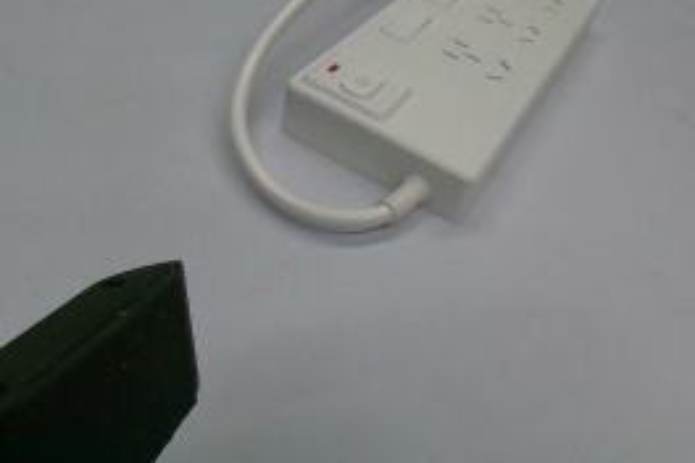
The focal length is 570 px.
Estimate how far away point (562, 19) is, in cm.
31.5
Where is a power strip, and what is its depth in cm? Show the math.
Position in the image: (446, 72)
Edges: (372, 16), (525, 115)
Size in pixels = √((525 - 372)² + (115 - 16)²) = 182 px
Actual size ≈ 8.7 cm
Depth = focal length · actual size / size in pixels = 570 · 8.7 / 182 = 27.2 cm
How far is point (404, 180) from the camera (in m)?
0.229
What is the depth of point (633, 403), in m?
0.202
